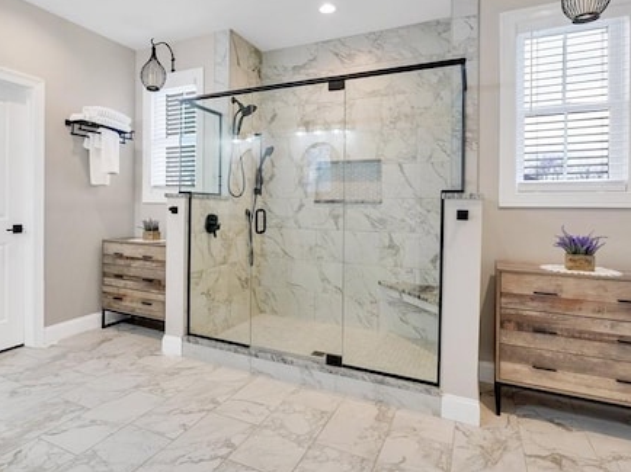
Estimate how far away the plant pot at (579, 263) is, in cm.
221.9
